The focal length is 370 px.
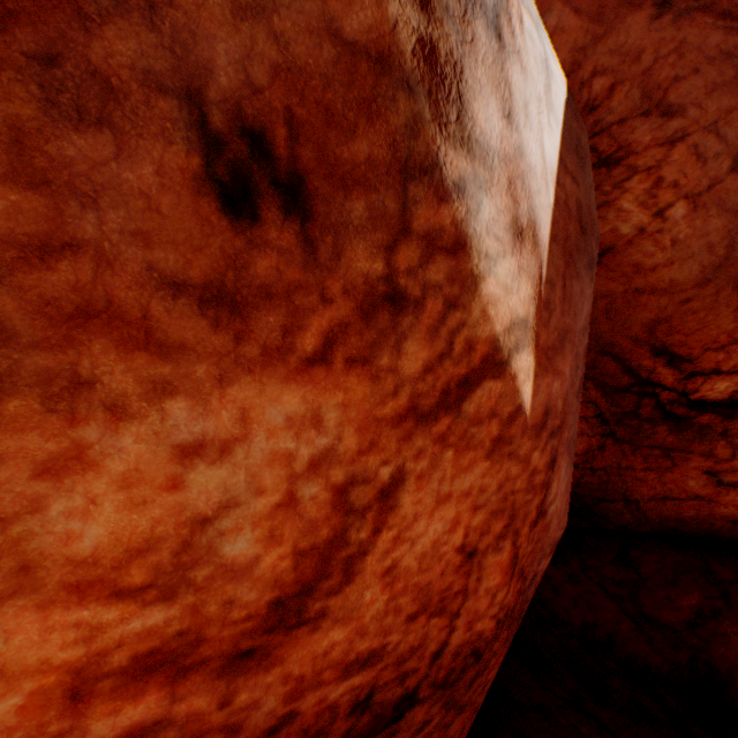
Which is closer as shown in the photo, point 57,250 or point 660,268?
point 57,250

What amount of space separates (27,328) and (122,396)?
1.12ft

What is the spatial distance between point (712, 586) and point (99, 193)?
9.09m

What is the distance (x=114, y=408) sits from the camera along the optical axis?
4.37ft

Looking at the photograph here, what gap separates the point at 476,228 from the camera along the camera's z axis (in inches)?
80.0

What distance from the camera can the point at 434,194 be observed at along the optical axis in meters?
1.78

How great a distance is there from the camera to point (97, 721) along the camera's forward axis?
164cm

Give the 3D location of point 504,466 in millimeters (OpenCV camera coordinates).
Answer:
(1015, 730, 2764)

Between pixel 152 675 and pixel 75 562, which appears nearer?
pixel 75 562

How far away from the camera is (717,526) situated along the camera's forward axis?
6.98 metres

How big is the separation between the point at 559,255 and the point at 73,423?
352 cm

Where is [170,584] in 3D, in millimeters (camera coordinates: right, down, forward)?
(-880, 952, 1633)

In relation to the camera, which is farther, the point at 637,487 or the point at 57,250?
the point at 637,487

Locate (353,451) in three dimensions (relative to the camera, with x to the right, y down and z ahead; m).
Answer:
(-0.08, 0.44, 1.96)

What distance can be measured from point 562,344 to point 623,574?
5.77 m

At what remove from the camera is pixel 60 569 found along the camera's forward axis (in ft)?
4.55

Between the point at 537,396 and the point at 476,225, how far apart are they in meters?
1.53

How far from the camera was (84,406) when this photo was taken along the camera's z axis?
50.5 inches

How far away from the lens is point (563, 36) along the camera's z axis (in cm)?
585

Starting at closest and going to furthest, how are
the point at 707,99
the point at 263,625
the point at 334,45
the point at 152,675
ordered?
the point at 334,45 < the point at 152,675 < the point at 263,625 < the point at 707,99

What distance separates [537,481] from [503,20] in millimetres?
3203

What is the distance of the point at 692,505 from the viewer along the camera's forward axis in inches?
277

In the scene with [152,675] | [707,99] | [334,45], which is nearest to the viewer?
[334,45]
